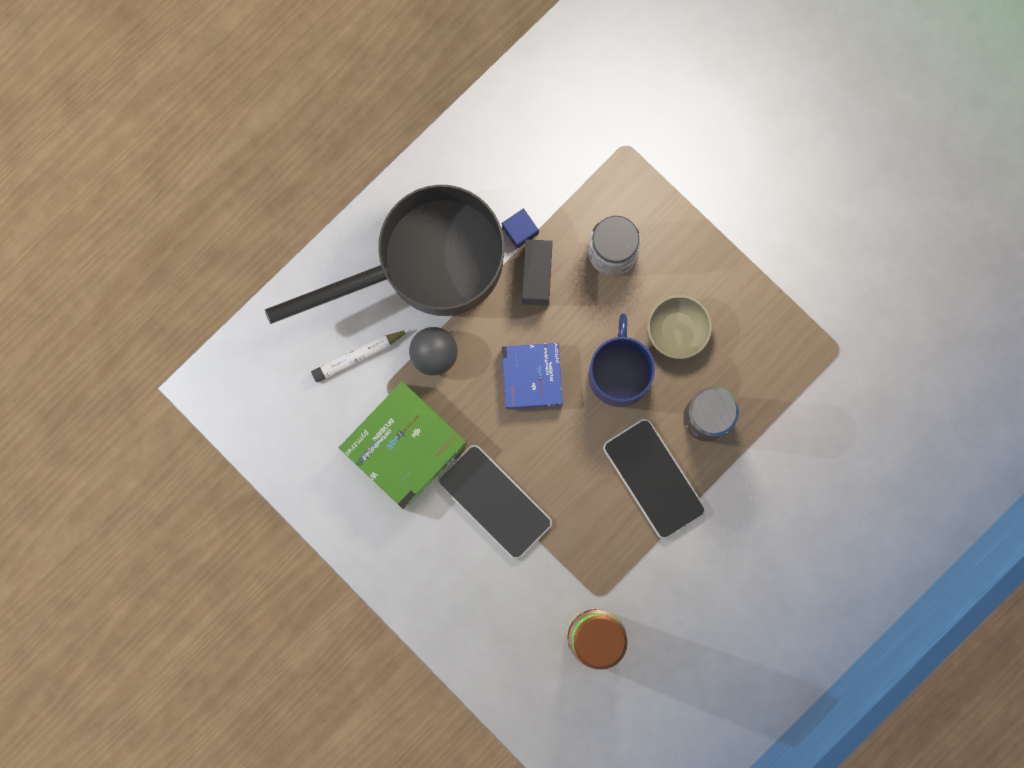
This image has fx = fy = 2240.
<question>please estimate depth for the pot located at x=426, y=255
Use m. Tell me briefly.</question>
<answer>The pot located at x=426, y=255 sits about 3.10 m away.</answer>
<question>please estimate depth for the mug located at x=621, y=369
Use m. Tell me briefly.</question>
<answer>The mug located at x=621, y=369 sits about 3.08 m away.</answer>
<question>please estimate depth for the point at x=366, y=5
Use m. Tell me briefly.</question>
<answer>The point at x=366, y=5 sits about 3.96 m away.</answer>
